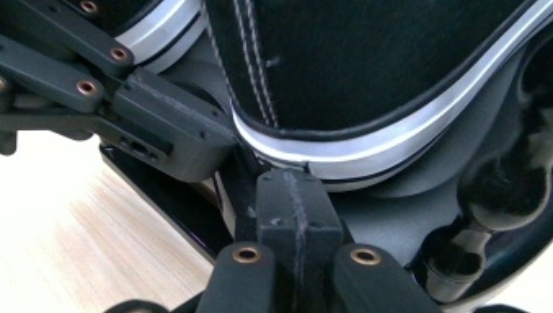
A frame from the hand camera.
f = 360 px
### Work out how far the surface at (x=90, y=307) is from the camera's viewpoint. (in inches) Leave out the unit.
8

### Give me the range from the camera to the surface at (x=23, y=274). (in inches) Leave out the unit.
9

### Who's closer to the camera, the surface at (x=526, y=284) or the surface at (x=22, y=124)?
surface at (x=22, y=124)

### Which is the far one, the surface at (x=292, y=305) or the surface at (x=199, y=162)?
surface at (x=199, y=162)

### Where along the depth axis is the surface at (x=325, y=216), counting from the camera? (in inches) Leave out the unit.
3

